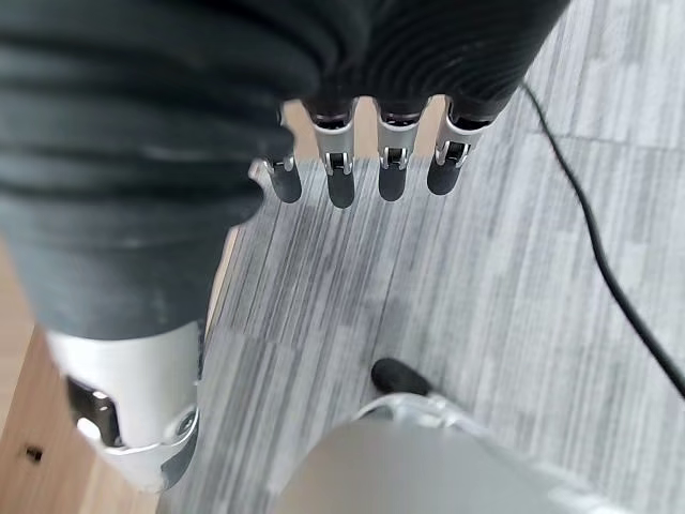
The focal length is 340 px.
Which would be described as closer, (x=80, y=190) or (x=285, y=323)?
(x=80, y=190)

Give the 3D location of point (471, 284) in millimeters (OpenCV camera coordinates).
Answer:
(257, 21, 602)

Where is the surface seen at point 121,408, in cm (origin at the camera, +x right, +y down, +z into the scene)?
(-4.7, 3.1, 7.8)

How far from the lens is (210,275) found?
7.6 centimetres

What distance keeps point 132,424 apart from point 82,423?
0.49 inches

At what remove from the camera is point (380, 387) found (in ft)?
1.970

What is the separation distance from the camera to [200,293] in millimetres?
76

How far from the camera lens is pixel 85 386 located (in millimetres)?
74

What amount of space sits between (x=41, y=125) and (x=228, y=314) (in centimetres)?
67.2

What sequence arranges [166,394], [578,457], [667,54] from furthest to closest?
[667,54]
[578,457]
[166,394]

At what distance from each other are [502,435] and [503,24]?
2.101 feet

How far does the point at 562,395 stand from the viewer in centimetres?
54.9

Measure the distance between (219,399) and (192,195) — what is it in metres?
0.689

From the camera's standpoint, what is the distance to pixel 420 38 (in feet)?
0.202

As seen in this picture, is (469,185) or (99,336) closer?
(99,336)

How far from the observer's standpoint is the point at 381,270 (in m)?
0.638

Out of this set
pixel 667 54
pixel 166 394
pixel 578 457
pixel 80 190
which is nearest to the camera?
pixel 80 190

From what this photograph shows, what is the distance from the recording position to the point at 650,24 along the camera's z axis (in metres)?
0.613

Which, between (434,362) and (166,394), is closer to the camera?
(166,394)

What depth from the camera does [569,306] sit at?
0.566m

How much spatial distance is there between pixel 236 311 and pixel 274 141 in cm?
65.2

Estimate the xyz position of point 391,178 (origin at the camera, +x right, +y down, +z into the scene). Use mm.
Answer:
(31, -46, 165)

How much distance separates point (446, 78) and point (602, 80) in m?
0.783
